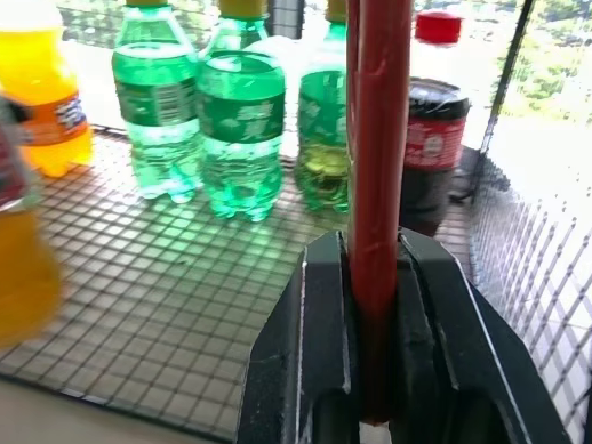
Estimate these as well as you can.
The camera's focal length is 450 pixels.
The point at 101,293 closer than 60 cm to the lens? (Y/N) Y
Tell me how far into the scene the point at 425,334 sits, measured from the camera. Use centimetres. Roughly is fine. The camera is 6 cm from the point at 425,334.
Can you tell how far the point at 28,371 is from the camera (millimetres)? About 233 mm.
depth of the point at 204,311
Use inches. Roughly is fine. Roughly 11 in from the viewpoint.
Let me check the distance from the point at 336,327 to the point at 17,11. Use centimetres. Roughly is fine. My estimate is 38 cm.
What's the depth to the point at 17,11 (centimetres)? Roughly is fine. The camera is 33 cm from the point at 17,11.
